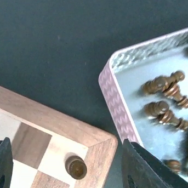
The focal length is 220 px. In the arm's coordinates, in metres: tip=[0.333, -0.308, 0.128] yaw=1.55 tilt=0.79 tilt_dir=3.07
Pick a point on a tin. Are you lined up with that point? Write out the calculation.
Tin: pixel (110, 89)
Where the gripper would land if lowered straight down: (62, 153)
Offset right in the picture ≈ 0.044 m
Offset up in the picture ≈ 0.055 m
Picture right, in the arm's axes = (cos(yaw), sin(yaw)) = (cos(1.55), sin(1.55)) = (0.021, 1.000)
Picture up, in the arm's axes = (-sin(yaw), cos(yaw)) = (-1.000, 0.021)
Move = offset right · picture right + offset up · picture up = 0.044 · (0.021, 1.000) + 0.055 · (-1.000, 0.021) = (-0.054, 0.045) m
Goal = tip + move = (0.333, -0.308) + (-0.054, 0.045) = (0.279, -0.263) m
Length of the move = √((-0.054)² + 0.045²) = 0.070 m
Lined up (within 0.02 m)? 0.070 ≥ 0.02, so no
